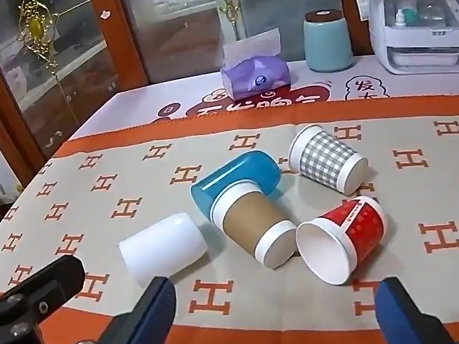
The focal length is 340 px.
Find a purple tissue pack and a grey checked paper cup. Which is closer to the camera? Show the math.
Purple tissue pack: at (260, 74), depth ≈ 68.8 cm
Grey checked paper cup: at (321, 158), depth ≈ 41.0 cm
Comparison: 41.0 < 68.8
Closer to the camera: grey checked paper cup
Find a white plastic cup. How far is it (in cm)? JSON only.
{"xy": [172, 244], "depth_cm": 35.3}
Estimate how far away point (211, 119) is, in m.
0.66
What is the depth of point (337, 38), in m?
0.69
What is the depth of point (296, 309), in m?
0.32
